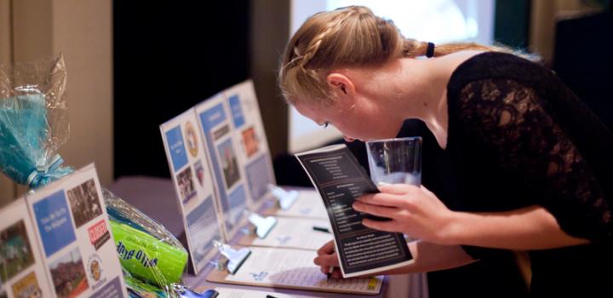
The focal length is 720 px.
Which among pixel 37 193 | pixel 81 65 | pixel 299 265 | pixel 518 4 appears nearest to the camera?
pixel 37 193

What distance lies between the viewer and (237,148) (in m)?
2.02

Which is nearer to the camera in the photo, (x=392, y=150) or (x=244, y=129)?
(x=392, y=150)

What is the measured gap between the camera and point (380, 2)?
3.41 meters

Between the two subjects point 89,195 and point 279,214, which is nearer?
point 89,195

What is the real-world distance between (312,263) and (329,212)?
0.89ft

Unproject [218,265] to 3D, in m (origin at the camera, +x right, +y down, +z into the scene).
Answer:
(-0.20, 0.27, 1.64)

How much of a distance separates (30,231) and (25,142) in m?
0.31

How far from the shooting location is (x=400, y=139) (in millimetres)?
1343

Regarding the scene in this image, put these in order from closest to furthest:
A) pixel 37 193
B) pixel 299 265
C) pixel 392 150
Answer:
pixel 37 193, pixel 392 150, pixel 299 265

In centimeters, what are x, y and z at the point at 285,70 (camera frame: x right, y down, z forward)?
(-4, -16, 146)

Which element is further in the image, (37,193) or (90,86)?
(90,86)

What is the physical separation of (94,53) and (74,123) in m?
0.22

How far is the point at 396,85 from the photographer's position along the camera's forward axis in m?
1.38

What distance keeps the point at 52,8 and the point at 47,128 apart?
0.65m

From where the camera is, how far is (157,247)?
4.62 feet

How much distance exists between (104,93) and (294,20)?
3.91 ft

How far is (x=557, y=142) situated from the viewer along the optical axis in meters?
1.19

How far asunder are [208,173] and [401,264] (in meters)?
0.55

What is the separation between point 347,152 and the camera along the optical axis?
135 cm

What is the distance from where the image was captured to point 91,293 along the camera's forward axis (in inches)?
46.6

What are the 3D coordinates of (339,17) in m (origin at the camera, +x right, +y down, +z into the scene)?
(0.06, -0.26, 1.40)

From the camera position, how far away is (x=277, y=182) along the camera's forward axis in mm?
3135
